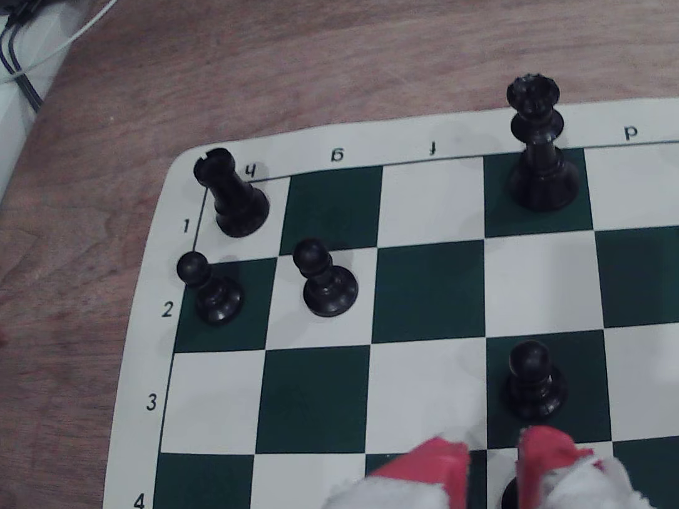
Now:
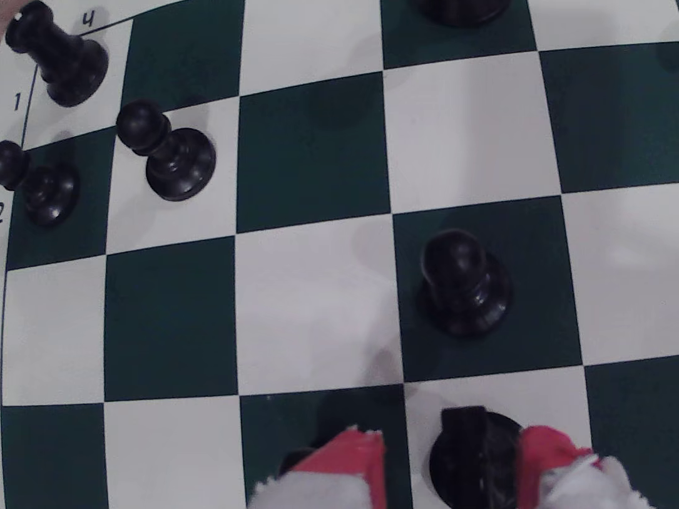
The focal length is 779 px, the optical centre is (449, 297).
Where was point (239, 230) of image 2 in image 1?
[374, 341]
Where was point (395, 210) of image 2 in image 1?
[488, 334]
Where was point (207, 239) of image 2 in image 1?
[349, 346]
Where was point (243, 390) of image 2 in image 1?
[368, 450]
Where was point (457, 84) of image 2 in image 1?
[537, 251]
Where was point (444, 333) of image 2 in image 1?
[517, 417]
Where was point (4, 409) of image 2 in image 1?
[162, 455]
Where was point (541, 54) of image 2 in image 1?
[596, 232]
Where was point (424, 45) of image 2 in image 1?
[514, 222]
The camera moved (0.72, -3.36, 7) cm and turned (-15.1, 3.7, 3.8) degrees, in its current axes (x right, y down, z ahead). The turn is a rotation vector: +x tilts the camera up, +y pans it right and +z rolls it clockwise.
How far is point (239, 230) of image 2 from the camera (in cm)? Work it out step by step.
Match in image 1: (374, 341)
Lens distortion: too large to triangulate
Estimated depth ≈ 17.4 cm
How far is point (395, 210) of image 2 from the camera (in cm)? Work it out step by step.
Match in image 1: (488, 334)
Lens distortion: small
Corrected for the turn = (488, 334) rotated by (15.1, -3.7, -3.8) degrees = (433, 125)
Parallax in y = 125 - 210 = -85 px
Pixels from centre = 125 - 297 = -172 px
Depth = (focal length · move down - pixels from centre · move ahead) / parallax = (779 · (-3.36) - (-172) · 7) / (-85) = (-2617.44 - (-1204)) / (-85) = -1413.44 / (-85) = 16.6 cm
